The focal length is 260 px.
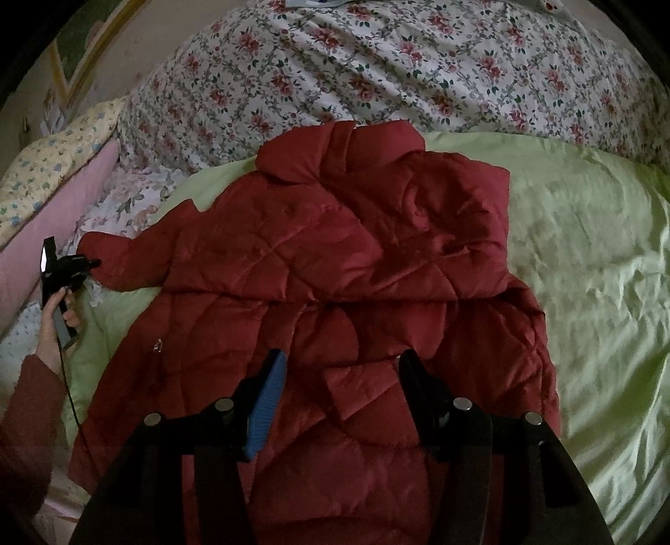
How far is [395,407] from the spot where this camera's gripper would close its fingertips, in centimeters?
6.0

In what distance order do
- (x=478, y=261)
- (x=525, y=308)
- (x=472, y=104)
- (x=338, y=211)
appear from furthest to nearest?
(x=472, y=104)
(x=338, y=211)
(x=478, y=261)
(x=525, y=308)

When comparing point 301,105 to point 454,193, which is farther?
point 301,105

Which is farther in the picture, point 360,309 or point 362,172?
point 362,172

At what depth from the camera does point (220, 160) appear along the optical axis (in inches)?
20.40

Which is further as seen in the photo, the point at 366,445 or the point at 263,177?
the point at 263,177

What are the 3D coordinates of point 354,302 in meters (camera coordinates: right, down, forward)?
(0.013, 0.013, 0.224)

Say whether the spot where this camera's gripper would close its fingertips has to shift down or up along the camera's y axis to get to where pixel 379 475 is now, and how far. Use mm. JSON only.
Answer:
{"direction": "down", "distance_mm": 78}

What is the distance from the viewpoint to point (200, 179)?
0.510 m

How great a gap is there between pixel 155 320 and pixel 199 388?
0.476 ft

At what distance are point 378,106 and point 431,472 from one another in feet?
1.647

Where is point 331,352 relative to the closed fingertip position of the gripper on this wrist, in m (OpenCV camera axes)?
(-0.008, 0.015, 0.071)

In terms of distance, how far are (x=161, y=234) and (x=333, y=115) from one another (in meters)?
0.385

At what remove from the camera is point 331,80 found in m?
0.346

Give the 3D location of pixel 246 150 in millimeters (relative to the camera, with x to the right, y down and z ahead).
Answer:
(-207, -303, 489)

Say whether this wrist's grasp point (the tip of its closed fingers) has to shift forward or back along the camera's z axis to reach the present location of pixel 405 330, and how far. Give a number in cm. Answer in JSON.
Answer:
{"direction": "forward", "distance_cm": 6.0}

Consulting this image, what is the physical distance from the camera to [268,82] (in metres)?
0.356

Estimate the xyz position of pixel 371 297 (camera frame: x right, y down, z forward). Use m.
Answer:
(0.026, 0.008, 0.207)

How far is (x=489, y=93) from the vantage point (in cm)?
29.8

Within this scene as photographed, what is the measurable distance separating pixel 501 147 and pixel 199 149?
64.4cm

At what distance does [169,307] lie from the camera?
0.948ft

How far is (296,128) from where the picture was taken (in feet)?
1.186

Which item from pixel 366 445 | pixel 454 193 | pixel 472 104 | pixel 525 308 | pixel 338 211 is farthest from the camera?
pixel 472 104

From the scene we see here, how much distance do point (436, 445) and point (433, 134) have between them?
0.468 m

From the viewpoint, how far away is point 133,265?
1.335 ft

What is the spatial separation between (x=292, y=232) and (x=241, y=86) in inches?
14.81

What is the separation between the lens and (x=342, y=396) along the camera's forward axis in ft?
0.521
